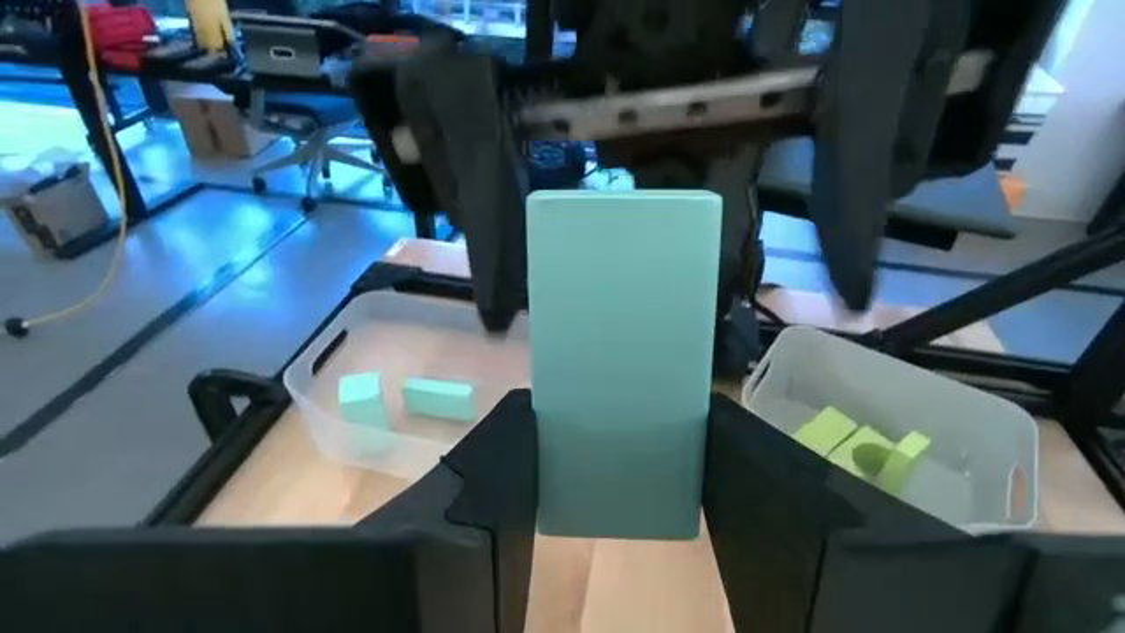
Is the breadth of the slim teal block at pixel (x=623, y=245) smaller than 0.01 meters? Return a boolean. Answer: false
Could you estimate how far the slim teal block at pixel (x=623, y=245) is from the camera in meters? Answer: 0.087 meters
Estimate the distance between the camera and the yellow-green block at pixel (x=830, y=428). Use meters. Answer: 0.477 meters
